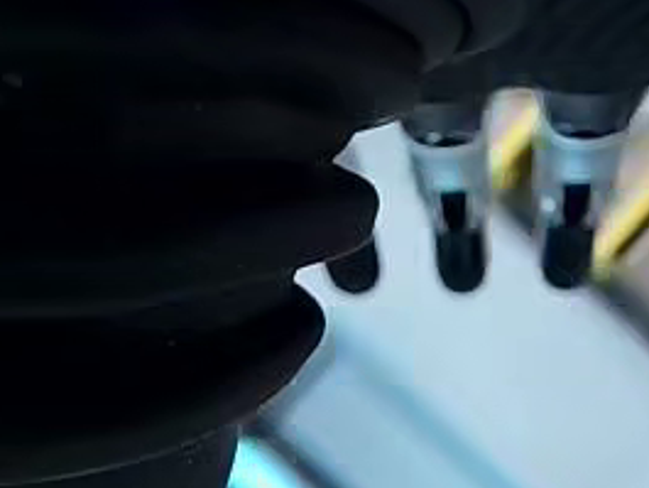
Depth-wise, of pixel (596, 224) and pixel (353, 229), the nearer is pixel (353, 229).
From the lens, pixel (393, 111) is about 74 millimetres away.
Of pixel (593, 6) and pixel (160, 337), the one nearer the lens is pixel (160, 337).
